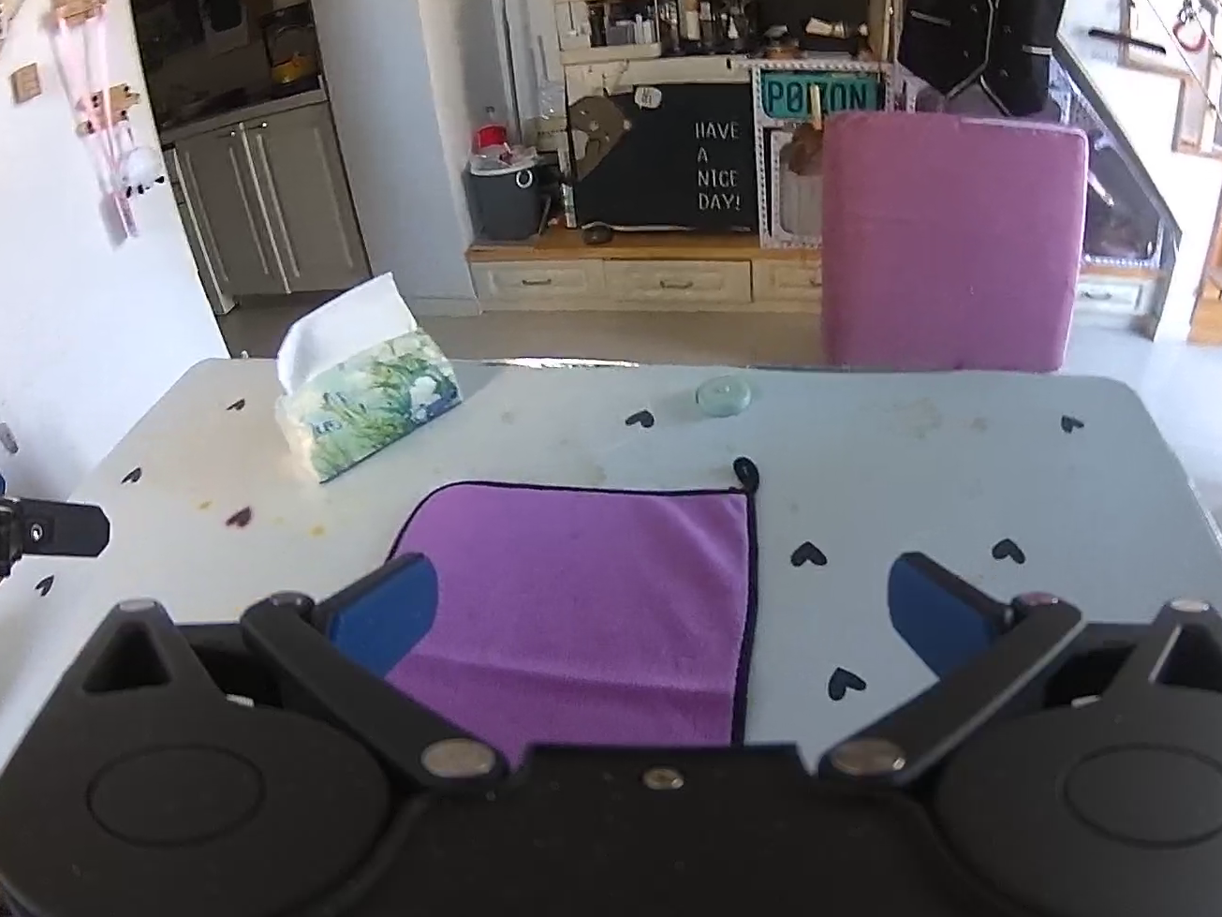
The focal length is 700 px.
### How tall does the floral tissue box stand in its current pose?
It's 7.4 cm tall.

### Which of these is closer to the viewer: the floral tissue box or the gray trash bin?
The floral tissue box is the nearer one.

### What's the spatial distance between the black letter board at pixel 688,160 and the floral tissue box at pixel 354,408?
It's about 169.4 cm.

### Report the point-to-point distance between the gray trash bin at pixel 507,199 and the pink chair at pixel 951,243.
Estimated: 144.0 cm.

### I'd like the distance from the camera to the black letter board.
Estimated at 210.0 cm.

